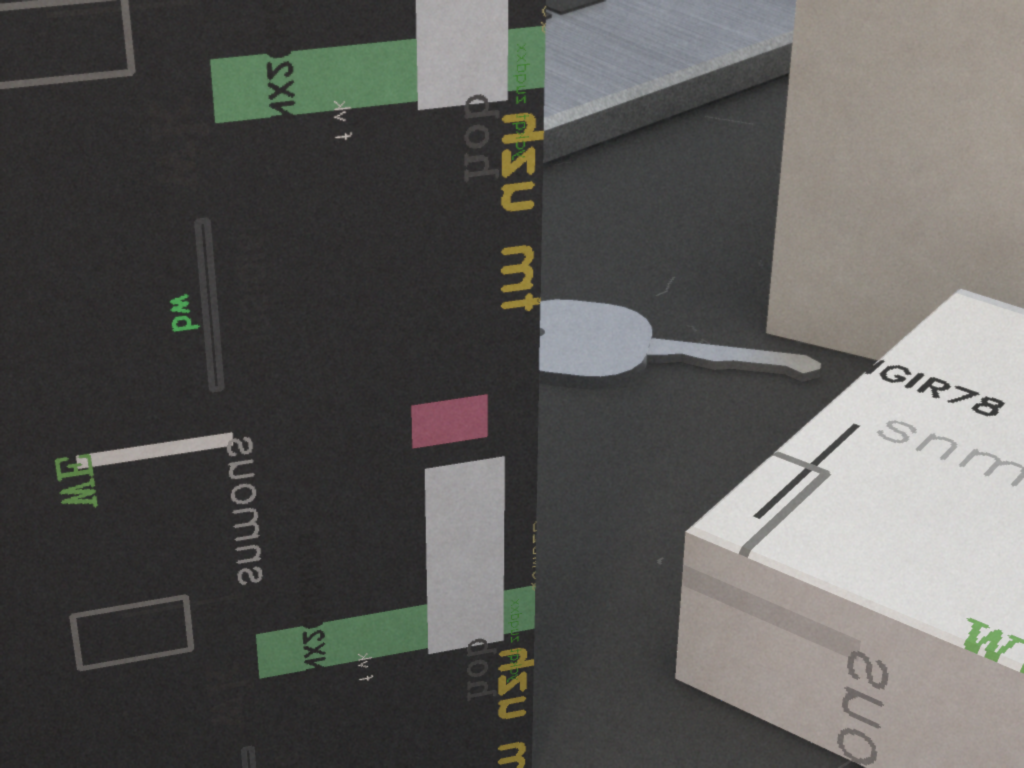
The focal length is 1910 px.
**How far does the point at <280, 315> lie from the point of view of this shot in metres? Leave out the unit.**
0.217

**Can you tell if the key @ <628, 345> is more than 0.8m away from the camera?**
no

**Between the point at <280, 315> and the key @ <628, 345>, what's the distance in metres? Leave out the unit.**
0.155

**The point at <541, 515> or the point at <389, 603>, which one's closer?**
point at <389, 603>

**Tell me the distance between the camera and the point at <343, 643>. Give it in metres. Leave out the unit.**
0.244

**Is the separation between the point at <927, 268> and the camera under 0.2m?**
no

**Which lies at the greater depth: the point at <890, 573> or the point at <685, 520>?**
point at <685, 520>

